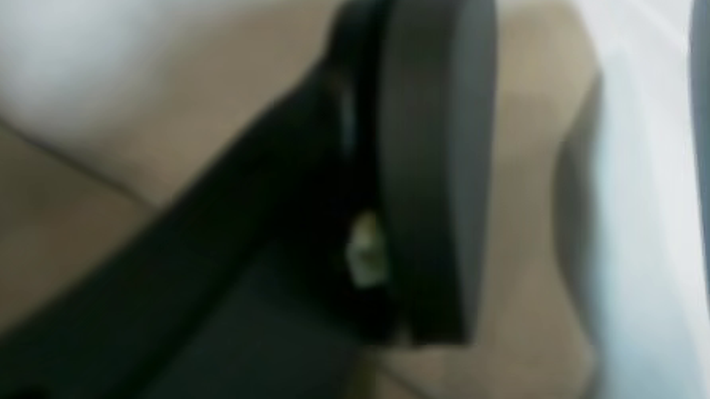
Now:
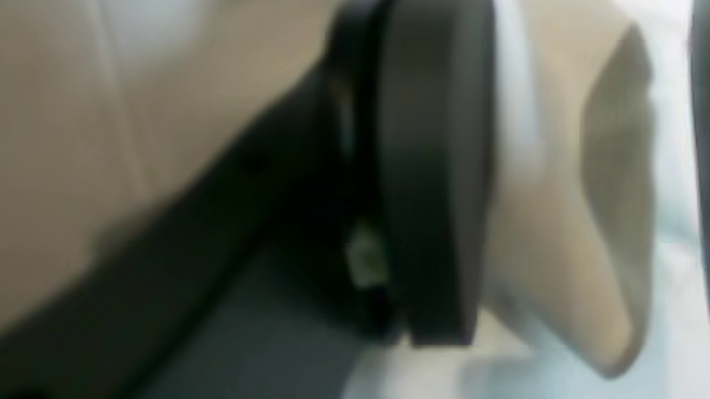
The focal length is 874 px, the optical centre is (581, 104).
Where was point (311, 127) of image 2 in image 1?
on the gripper
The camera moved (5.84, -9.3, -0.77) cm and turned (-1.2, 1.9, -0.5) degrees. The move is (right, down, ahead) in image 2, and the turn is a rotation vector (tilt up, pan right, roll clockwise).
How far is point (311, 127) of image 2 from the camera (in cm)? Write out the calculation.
Match in image 1: it moves with the camera, so can't triangulate
Estimated depth ≈ 8.9 cm
